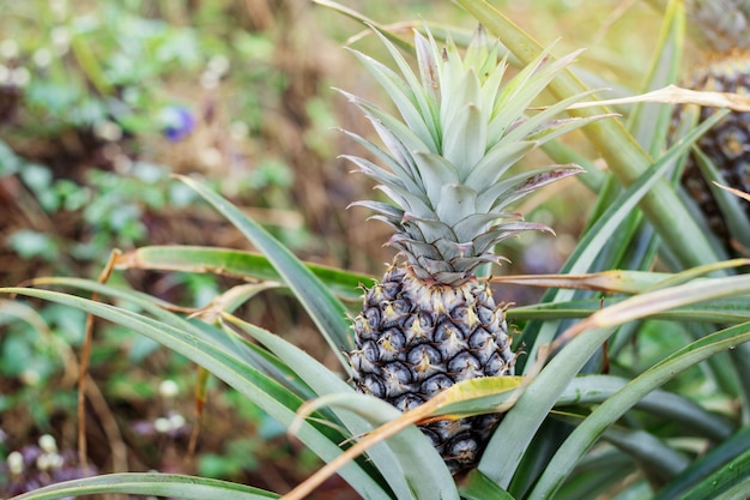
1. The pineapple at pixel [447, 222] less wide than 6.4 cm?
no
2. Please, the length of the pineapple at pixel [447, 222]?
32.2 cm
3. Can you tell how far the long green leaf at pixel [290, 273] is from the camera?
90.2 cm
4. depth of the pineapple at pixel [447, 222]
80.0 cm
